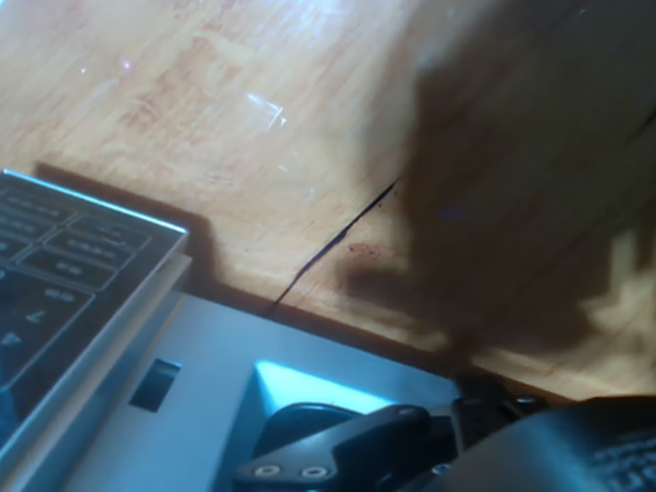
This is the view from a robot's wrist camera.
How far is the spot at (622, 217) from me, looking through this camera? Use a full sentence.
The camera sees the spot at (622, 217) at a depth of 10.9 inches.

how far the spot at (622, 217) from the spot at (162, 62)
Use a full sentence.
Going straight from the spot at (622, 217) to the spot at (162, 62) covers 8.4 inches.

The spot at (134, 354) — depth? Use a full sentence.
The z-distance from the camera to the spot at (134, 354) is 8.4 inches.

